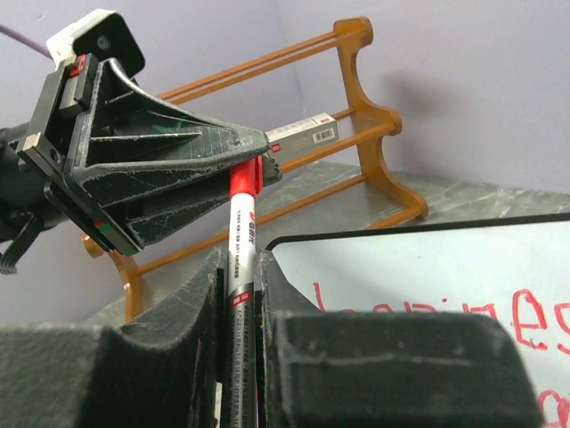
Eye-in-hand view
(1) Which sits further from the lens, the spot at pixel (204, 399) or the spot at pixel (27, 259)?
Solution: the spot at pixel (27, 259)
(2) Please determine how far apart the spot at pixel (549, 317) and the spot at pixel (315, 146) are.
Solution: about 392 mm
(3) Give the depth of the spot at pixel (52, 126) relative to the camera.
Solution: about 173 mm
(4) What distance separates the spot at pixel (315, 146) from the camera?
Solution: about 592 mm
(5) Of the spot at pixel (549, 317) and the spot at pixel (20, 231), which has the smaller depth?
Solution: the spot at pixel (20, 231)
